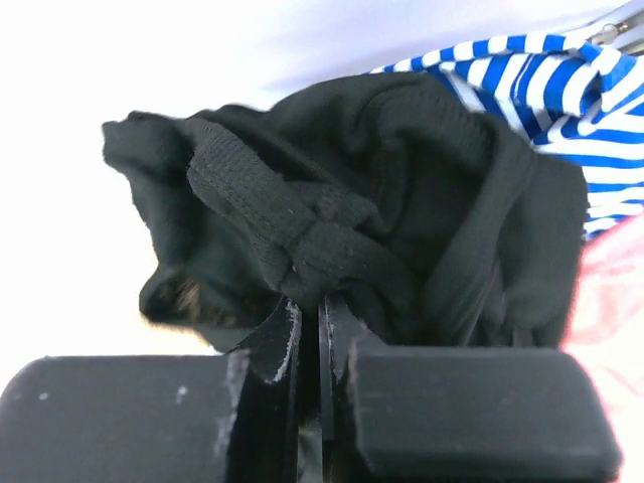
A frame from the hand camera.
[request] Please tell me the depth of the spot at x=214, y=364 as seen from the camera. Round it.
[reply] 3 cm.
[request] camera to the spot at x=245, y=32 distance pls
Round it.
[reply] 19 cm.
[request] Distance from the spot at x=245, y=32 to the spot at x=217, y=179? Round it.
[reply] 11 cm.
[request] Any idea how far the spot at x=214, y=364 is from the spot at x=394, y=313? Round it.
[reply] 10 cm.
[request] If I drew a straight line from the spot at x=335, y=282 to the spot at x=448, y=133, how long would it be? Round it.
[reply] 7 cm.
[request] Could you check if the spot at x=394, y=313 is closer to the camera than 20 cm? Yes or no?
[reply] Yes.
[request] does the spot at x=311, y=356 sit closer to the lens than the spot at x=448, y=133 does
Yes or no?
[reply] Yes.
